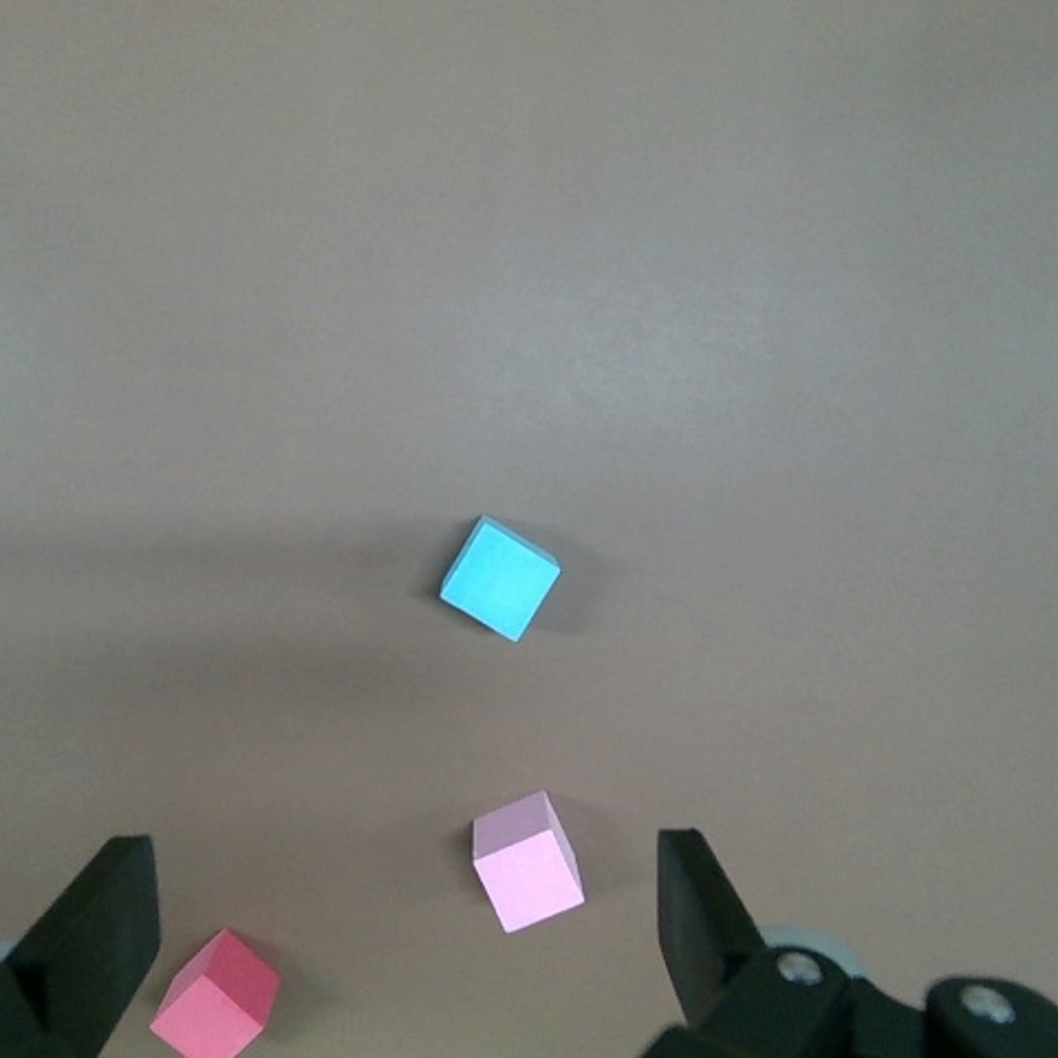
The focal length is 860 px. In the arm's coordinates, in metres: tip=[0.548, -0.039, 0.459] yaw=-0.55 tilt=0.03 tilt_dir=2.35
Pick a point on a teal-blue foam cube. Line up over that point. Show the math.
Teal-blue foam cube: pixel (497, 583)
Spot straight below the gripper: (462, 555)
Error right in the image ~ 0.023 m
Error up in the image ~ -0.018 m
Image right, in the arm's axes = (cos(yaw), sin(yaw)) = (cos(-0.55), sin(-0.55)) = (0.853, -0.523)
Image up, in the arm's axes = (-sin(yaw), cos(yaw)) = (0.523, 0.853)
Move = error right * image right + error up * image up = 0.023 * (0.853, -0.523) + (-0.018) * (0.523, 0.853) = (0.010, -0.027) m
Goal = tip + move = (0.548, -0.039) + (0.010, -0.027) = (0.558, -0.066) m
Length of the move = sqrt(0.010**2 + (-0.027)**2) = 0.029 m
Lined up already (within 0.02 m)? 0.029 >= 0.02, so no
